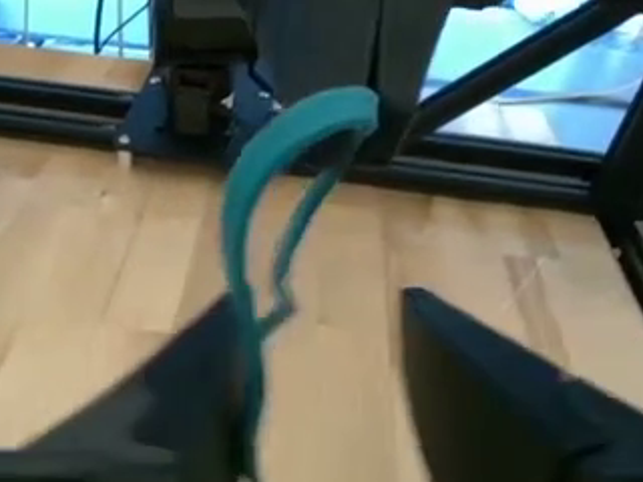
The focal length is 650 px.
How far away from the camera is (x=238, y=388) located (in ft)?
0.274

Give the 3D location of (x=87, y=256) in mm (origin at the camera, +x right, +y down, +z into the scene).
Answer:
(-168, 11, 452)

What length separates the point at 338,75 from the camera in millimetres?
80

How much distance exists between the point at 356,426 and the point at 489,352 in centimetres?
31.7

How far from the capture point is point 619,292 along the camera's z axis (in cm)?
51.3

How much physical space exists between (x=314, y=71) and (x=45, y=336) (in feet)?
1.207

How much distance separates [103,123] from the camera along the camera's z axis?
1.819 feet

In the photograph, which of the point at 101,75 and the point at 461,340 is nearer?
the point at 461,340

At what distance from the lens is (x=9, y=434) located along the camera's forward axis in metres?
0.342

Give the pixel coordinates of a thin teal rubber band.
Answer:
(272, 207)

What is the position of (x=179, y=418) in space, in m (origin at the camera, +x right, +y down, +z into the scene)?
(-0.014, 0.017, 0.063)

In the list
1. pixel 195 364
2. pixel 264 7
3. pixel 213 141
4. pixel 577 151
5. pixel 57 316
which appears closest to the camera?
pixel 195 364

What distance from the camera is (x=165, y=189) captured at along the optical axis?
0.523 metres

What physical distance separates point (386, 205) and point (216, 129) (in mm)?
158

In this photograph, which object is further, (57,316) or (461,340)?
(57,316)

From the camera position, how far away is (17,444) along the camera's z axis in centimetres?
34.0

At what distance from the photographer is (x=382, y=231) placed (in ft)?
1.723

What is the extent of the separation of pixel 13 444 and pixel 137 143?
0.270 m
